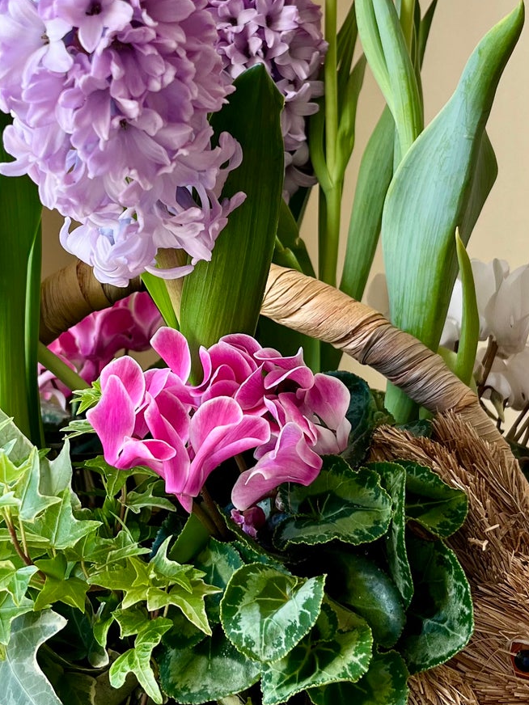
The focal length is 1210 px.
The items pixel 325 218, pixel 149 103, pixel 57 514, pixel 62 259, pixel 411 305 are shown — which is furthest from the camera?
pixel 62 259

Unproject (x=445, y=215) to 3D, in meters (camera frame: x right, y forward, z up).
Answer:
(0.08, 0.51, 0.06)

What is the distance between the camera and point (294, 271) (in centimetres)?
48

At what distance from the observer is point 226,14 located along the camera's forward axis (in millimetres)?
562

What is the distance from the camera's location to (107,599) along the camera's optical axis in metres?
0.44

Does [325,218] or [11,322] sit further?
[325,218]

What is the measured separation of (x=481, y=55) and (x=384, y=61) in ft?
0.20

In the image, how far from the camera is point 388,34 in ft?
1.74

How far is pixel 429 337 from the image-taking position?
538 mm

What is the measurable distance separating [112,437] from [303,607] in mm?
87

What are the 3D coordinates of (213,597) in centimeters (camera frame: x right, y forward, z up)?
(-2, 45, -9)

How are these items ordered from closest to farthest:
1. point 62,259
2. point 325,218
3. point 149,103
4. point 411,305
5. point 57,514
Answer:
point 149,103, point 57,514, point 411,305, point 325,218, point 62,259

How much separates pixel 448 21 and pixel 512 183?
0.20m

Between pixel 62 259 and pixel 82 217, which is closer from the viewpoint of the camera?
pixel 82 217

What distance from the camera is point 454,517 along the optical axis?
0.44 m

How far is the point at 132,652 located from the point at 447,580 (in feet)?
0.37

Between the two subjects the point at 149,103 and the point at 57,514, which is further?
the point at 57,514

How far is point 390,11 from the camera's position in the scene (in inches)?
20.6

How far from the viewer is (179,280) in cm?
46

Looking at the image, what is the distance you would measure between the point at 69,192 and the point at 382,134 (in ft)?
0.97

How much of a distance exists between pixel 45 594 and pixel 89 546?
2cm

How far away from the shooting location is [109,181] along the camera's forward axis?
1.19ft

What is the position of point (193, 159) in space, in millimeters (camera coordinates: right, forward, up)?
(-22, 376, 60)
